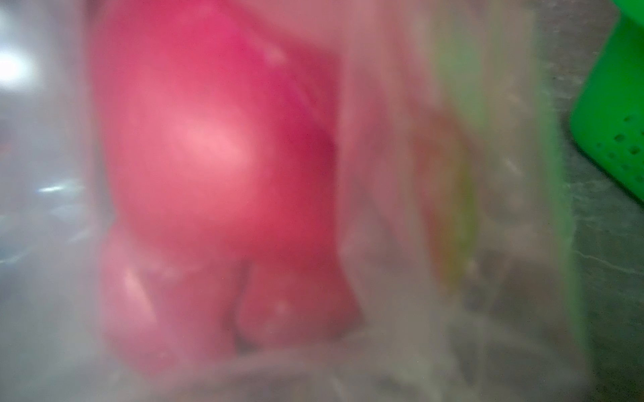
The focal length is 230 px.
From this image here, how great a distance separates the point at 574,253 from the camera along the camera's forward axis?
0.123 metres

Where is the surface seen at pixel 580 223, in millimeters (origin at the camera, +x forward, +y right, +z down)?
(126, 148, 14)

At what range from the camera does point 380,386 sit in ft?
0.385

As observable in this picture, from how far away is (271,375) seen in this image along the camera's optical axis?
0.209 ft

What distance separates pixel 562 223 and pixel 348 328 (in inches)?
5.65

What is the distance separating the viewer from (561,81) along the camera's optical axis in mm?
159

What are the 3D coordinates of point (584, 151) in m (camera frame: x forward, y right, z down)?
(0.135, 0.161, -0.026)

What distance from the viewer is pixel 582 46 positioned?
0.540 feet

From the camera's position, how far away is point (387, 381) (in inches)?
4.62

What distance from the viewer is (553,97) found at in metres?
0.156

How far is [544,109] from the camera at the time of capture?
15.7 cm

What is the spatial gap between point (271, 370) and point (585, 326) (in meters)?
0.157

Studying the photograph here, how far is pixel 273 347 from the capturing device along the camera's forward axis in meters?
0.128

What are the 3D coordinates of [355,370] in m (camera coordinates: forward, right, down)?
(0.064, 0.011, 0.046)

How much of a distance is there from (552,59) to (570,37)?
25 millimetres

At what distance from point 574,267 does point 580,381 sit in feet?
0.167
